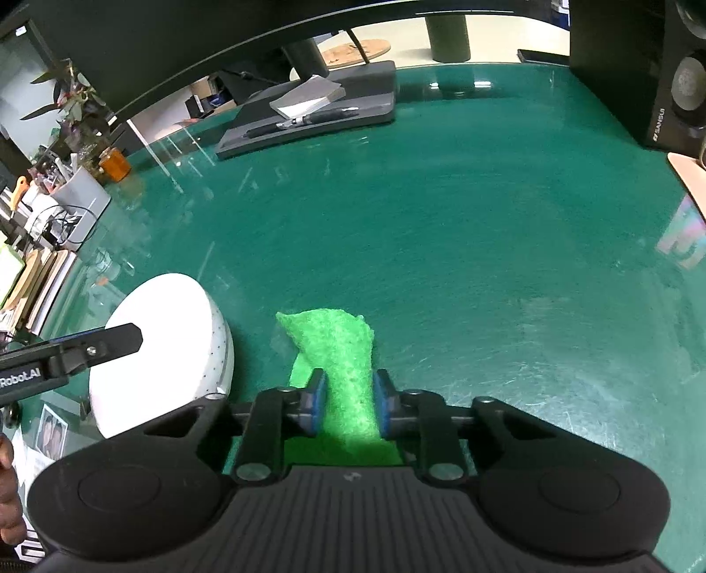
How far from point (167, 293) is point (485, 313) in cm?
19.4

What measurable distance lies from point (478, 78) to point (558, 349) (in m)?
0.362

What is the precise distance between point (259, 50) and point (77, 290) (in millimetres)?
397

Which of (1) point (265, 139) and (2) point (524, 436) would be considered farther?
(1) point (265, 139)

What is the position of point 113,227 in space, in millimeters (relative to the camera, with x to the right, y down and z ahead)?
(-360, -108, 400)

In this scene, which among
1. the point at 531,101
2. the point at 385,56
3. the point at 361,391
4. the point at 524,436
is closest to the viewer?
the point at 524,436

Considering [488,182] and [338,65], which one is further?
[338,65]

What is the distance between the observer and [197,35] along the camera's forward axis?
0.825ft

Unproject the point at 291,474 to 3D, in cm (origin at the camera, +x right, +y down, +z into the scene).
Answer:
(-1.1, 3.4, 5.6)

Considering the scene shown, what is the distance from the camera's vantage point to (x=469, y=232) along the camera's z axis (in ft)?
0.706

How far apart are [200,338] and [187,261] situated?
0.531 feet

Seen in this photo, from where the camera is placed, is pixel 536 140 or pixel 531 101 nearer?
pixel 536 140

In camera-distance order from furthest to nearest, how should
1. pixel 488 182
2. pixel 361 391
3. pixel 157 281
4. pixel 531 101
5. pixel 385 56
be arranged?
pixel 385 56 → pixel 531 101 → pixel 488 182 → pixel 157 281 → pixel 361 391

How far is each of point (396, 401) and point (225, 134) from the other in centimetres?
43.2

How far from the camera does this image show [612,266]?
6.65 inches

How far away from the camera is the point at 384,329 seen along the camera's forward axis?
19.7 centimetres

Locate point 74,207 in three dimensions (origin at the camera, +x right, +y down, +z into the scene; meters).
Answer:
(-0.478, -0.158, 0.405)

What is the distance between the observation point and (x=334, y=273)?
22.9 centimetres

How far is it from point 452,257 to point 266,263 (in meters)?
0.141

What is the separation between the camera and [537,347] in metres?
0.163

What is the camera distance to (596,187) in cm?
20.3

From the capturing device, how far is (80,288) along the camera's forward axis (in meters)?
0.348

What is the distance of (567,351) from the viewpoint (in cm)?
15.5
